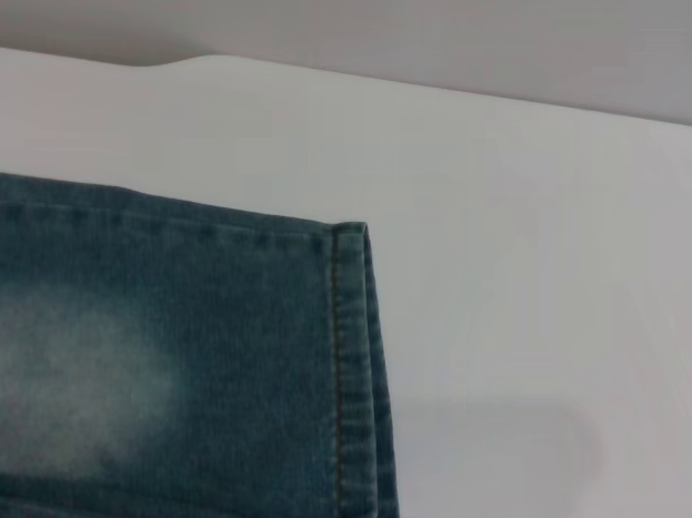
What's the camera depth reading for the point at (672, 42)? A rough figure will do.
Around 403 millimetres.
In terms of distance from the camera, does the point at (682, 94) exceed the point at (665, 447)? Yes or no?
Yes.
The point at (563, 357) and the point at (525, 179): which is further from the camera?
The point at (525, 179).
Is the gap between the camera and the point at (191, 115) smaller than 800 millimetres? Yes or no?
Yes.
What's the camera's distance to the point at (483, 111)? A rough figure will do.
Around 446 millimetres.
